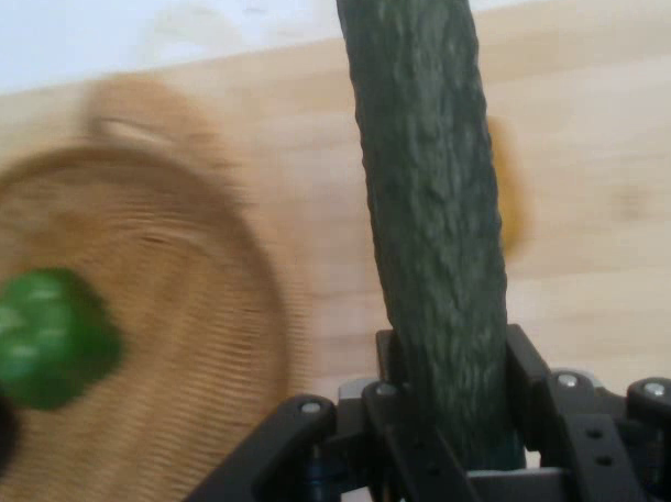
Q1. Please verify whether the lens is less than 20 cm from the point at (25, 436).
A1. No.

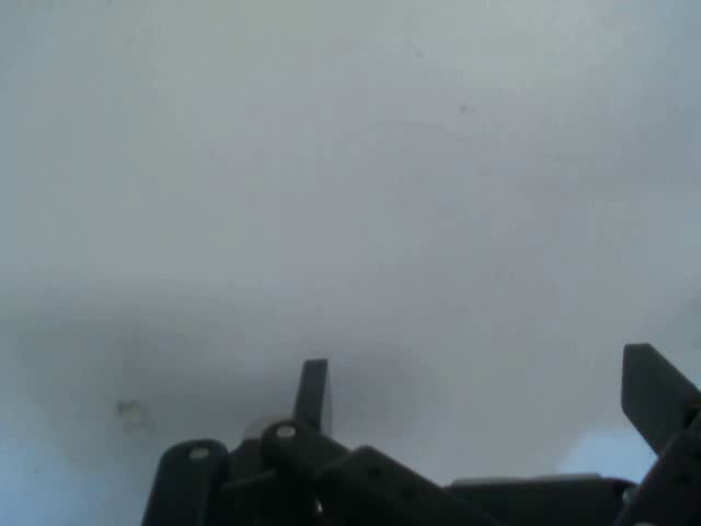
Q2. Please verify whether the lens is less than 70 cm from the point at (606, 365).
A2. Yes.

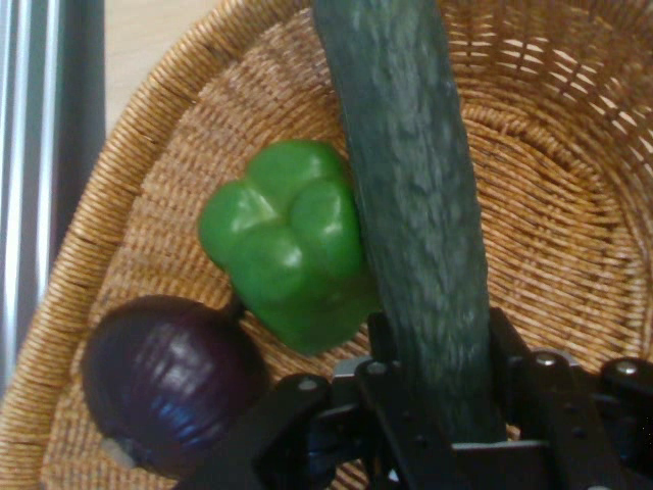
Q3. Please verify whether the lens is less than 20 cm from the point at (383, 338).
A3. Yes.

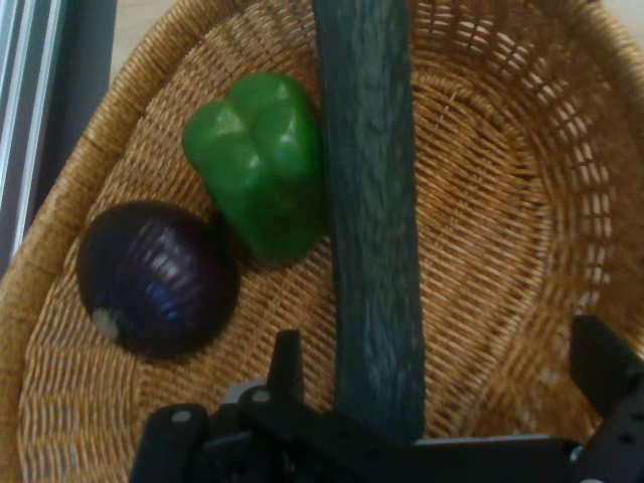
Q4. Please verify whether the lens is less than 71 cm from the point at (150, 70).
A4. Yes.

